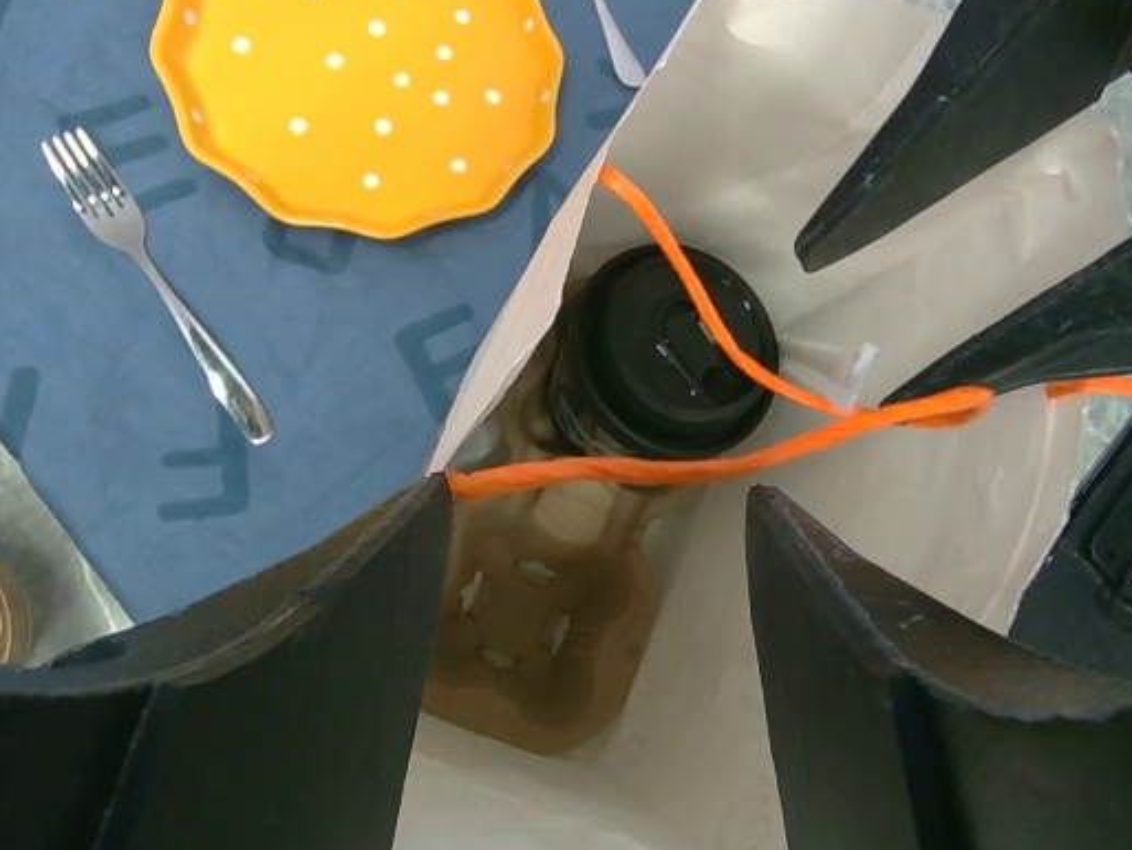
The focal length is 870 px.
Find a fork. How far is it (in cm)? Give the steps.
Position in the image: (100, 197)
Endpoints: (58, 134), (264, 443)
Span in the image = √((264 − 58)² + (443 − 134)²) = 371 px
Physical span ≈ 17.4 cm
Depth = focal length × physical span ÷ span in the image = 870 × 17.4 ÷ 371 = 40.8 cm
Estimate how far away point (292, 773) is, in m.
0.082
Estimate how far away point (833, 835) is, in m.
0.087
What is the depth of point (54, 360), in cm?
37.6
